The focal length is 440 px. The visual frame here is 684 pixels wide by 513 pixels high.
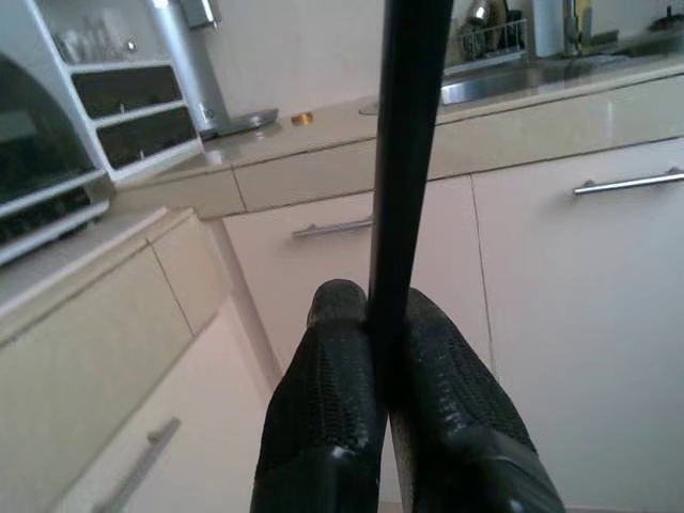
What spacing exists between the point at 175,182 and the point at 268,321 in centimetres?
27.1

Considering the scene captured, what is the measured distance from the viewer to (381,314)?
7.1cm

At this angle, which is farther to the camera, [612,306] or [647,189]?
[612,306]

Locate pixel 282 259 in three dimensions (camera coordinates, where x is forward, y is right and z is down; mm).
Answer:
(685, -99, 2)

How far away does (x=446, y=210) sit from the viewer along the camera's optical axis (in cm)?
59.6

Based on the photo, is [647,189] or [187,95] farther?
[187,95]

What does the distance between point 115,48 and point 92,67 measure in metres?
0.102

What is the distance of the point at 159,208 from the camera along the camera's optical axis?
25.83 inches

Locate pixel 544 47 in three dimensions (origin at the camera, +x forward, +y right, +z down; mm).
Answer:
(904, 416, -442)

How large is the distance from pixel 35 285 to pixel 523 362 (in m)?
0.655

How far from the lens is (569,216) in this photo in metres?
0.566

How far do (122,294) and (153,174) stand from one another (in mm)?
261

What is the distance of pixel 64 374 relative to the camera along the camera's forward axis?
1.412ft

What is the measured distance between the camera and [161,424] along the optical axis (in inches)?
21.03

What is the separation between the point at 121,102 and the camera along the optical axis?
0.769 meters

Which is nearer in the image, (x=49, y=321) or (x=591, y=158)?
(x=49, y=321)

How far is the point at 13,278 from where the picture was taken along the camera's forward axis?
498 mm

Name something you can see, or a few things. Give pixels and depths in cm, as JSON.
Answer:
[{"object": "stick", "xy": [412, 127], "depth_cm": 6.0}]
